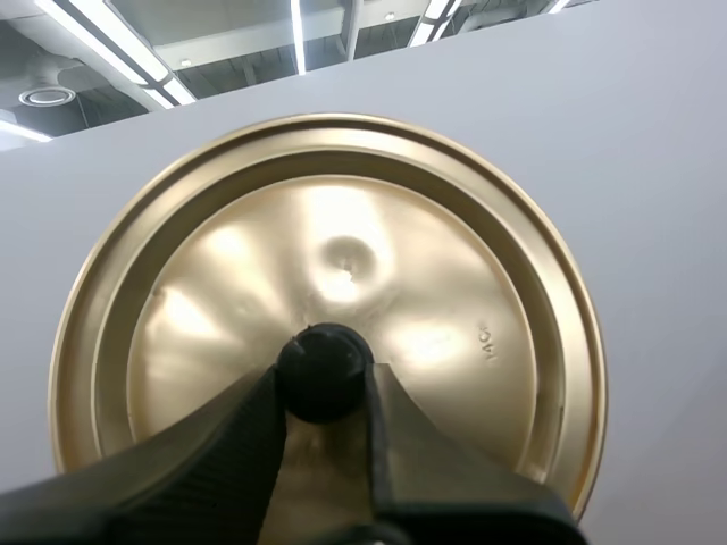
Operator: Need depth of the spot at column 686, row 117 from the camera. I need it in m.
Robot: About 0.436m
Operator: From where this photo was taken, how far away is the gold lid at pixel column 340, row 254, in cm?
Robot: About 16.0cm
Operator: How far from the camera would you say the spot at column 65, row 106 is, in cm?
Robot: About 234.1cm
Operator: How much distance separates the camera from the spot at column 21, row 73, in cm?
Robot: About 209.9cm
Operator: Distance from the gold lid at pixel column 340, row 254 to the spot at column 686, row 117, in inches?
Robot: About 17.8in
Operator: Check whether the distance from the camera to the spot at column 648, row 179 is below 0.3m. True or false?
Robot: False
